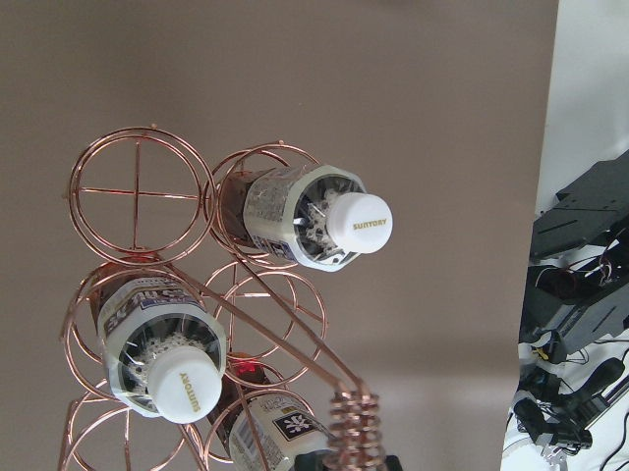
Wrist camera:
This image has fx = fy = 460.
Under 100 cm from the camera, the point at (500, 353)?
yes
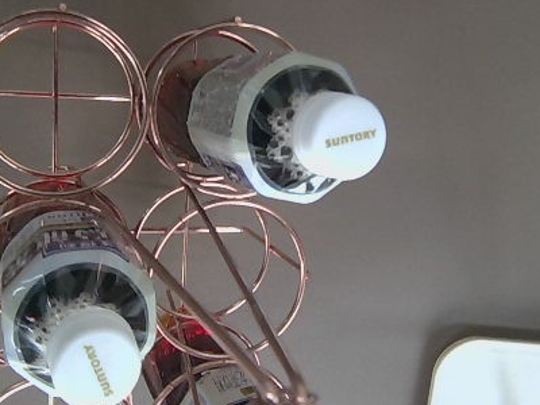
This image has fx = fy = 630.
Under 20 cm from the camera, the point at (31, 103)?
no
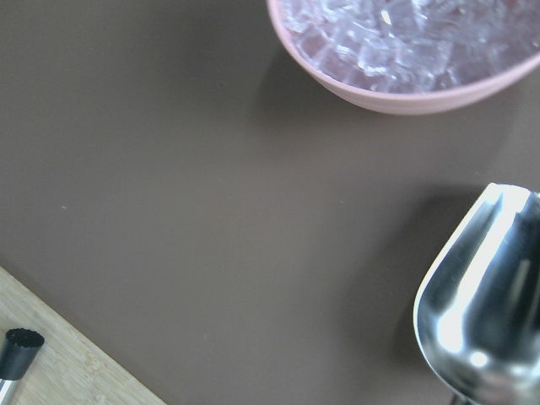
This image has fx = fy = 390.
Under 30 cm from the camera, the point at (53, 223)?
no
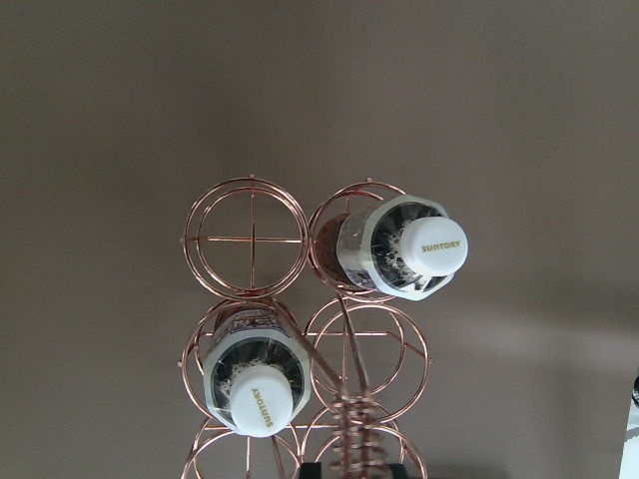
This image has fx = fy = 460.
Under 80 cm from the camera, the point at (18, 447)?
yes
